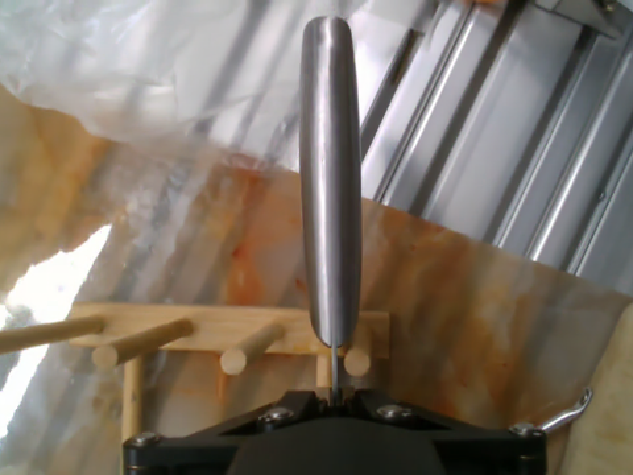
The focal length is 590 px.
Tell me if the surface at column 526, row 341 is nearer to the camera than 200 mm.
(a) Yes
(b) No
b
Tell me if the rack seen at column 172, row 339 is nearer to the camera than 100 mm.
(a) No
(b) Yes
a
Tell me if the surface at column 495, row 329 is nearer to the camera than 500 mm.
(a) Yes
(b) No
a
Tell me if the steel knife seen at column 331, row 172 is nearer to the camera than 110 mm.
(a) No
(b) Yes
a
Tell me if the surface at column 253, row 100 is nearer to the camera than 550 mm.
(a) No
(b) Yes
b
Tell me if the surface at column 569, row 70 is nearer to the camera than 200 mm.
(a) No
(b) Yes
a
